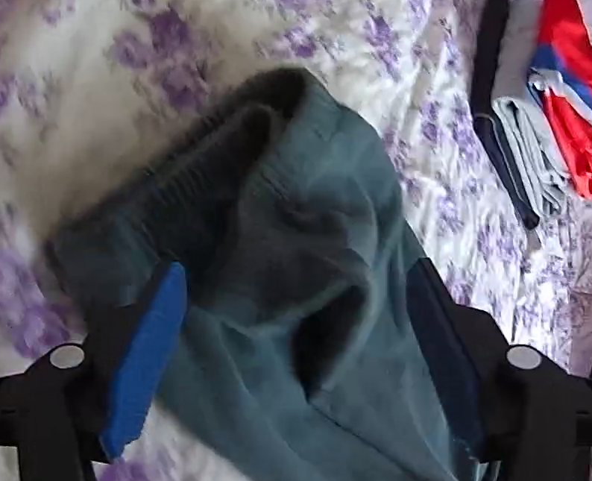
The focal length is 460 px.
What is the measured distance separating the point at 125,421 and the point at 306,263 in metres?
0.09

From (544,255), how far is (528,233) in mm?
64

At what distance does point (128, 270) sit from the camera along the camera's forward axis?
0.439 ft

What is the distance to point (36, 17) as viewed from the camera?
0.12 m

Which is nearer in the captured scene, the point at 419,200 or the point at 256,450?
the point at 256,450

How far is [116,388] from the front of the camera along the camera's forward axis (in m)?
0.07

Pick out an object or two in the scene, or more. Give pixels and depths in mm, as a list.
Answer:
- pants (298, 202): 164 mm

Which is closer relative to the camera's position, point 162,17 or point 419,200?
point 162,17

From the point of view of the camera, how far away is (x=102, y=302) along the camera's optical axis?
131 mm

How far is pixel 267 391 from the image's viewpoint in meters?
0.18

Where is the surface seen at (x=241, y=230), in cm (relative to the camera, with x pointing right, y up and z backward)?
(-1.9, 0.3, -15.5)

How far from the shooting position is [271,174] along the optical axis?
0.519 feet

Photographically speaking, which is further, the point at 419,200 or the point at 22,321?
the point at 419,200

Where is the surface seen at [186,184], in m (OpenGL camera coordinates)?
(-0.037, 0.018, -0.150)

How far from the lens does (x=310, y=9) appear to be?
221 mm

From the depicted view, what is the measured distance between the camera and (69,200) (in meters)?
0.13

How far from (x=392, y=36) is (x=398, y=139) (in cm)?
7.1

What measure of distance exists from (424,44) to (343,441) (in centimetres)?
30.5
